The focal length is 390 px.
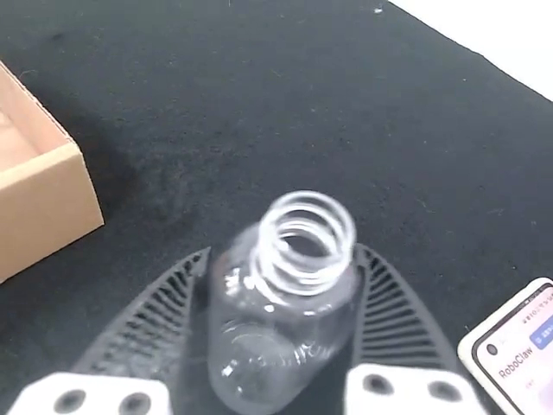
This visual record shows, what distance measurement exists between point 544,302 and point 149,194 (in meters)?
0.209

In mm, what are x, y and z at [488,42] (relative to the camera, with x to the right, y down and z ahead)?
(198, -146, 359)

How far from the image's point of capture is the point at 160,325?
100 millimetres

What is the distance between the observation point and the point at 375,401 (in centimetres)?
7.5

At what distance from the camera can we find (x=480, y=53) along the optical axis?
1.191 feet

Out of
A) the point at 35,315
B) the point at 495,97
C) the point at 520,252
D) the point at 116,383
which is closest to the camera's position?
the point at 116,383

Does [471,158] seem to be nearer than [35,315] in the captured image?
No

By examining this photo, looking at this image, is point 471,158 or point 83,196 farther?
point 471,158

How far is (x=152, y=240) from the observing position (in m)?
0.193

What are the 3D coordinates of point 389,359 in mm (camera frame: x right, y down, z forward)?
(26, 35, 87)

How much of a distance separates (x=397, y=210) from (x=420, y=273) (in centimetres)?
3.9

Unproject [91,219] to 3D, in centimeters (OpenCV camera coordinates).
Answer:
(-8.4, 0.8, 18.4)

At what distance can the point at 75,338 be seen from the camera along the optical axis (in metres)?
0.162

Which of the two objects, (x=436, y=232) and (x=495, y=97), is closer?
(x=436, y=232)

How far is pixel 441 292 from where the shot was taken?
194 mm

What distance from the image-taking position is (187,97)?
26.1 centimetres

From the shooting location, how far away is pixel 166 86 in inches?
10.44

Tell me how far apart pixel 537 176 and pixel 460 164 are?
50mm

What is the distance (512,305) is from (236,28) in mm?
273

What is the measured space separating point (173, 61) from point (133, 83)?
0.036 m

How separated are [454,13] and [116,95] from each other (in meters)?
0.315

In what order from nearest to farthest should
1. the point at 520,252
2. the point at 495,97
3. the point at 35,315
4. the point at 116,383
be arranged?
the point at 116,383
the point at 35,315
the point at 520,252
the point at 495,97

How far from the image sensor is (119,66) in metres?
0.273
